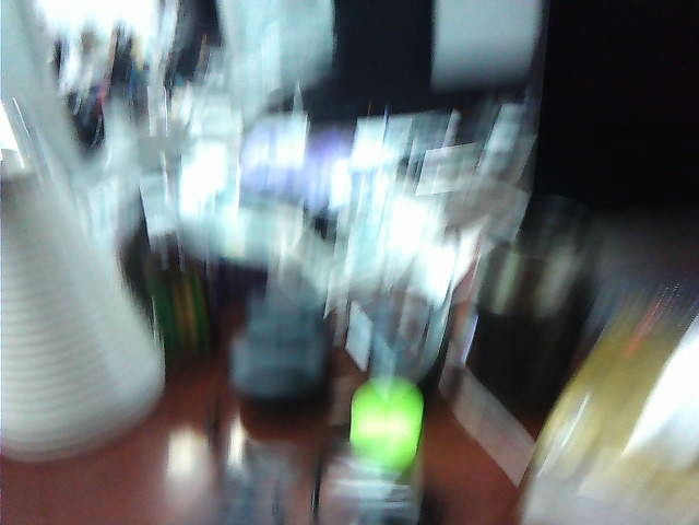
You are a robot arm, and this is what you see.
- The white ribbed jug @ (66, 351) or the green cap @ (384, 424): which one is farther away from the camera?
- My answer is the white ribbed jug.
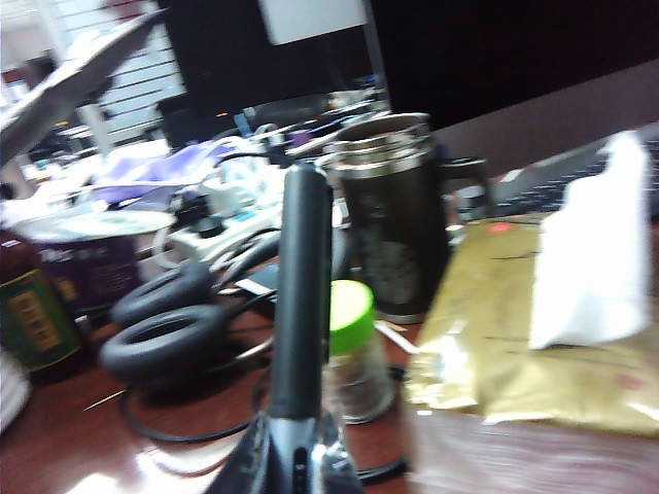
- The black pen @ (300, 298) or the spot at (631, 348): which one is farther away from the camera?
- My answer is the spot at (631, 348).
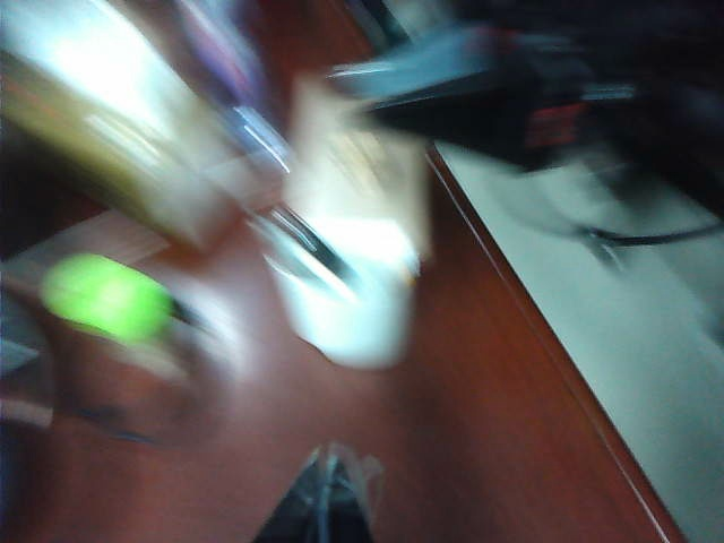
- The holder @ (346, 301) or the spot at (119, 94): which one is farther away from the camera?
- My answer is the spot at (119, 94).
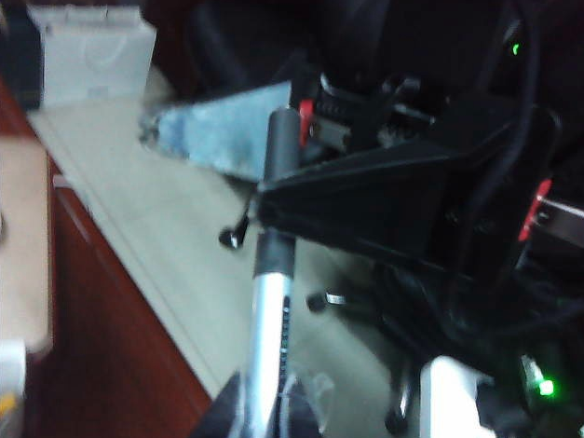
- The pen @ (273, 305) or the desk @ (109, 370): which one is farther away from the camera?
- My answer is the desk.
